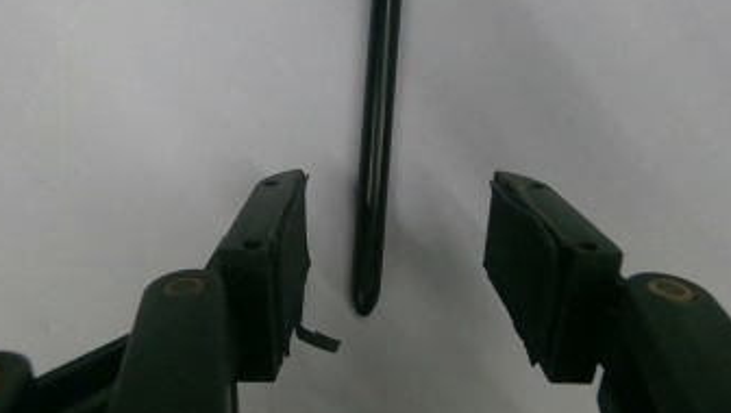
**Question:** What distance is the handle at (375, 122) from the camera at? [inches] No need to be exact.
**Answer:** 5

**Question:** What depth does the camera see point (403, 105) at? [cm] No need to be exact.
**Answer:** 12

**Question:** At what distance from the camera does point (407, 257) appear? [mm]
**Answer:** 122

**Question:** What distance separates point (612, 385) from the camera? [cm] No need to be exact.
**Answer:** 7

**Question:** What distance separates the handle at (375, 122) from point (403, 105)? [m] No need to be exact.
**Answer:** 0.01

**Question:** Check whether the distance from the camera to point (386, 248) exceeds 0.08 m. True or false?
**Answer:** true

